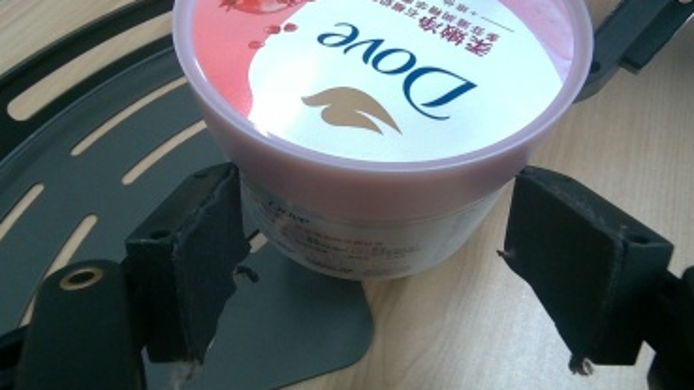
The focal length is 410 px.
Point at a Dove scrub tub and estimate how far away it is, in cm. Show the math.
Position in the image: (386, 66)
Opposite edges: (204, 114), (561, 114)
Size in pixels = 561 - 204 = 357 px
Physical size: about 6.4 cm
Distance = focal length * physical size / size in pixels = 410 * 6.4 / 357 = 7.4 cm
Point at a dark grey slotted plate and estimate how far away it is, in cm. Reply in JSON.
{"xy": [296, 323], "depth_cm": 17.1}
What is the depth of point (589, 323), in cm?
6.9
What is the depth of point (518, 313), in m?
0.17
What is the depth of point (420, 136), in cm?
6.8
